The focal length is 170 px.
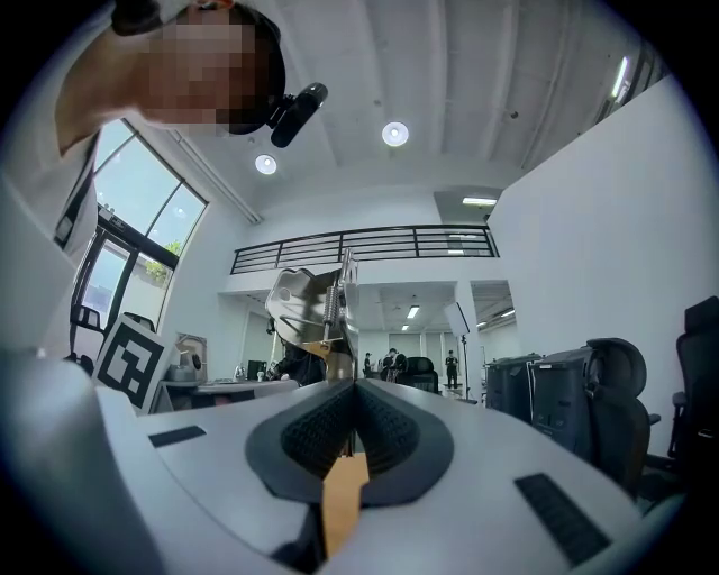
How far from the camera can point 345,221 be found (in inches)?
150.93

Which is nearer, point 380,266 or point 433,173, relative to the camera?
point 380,266

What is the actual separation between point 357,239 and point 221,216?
3.706 meters

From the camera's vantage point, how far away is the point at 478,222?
4.829m

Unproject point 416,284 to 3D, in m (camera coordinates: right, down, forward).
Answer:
(1.054, -0.159, 2.930)

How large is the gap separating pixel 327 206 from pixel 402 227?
207.7cm

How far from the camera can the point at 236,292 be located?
356.6 cm

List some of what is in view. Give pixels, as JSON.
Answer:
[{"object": "metal clip", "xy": [311, 302]}]

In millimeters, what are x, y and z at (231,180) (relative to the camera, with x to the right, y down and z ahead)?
(-3559, -3240, 3677)

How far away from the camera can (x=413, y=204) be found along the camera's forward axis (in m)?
3.722

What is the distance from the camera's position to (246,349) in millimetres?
4323

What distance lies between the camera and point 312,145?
142.27 inches

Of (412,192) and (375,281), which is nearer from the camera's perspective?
(375,281)

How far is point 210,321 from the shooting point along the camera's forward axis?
3.332 m

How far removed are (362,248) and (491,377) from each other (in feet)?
10.113

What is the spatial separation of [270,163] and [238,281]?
9.462 feet

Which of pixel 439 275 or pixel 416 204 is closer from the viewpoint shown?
pixel 439 275

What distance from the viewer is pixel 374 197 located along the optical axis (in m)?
3.959
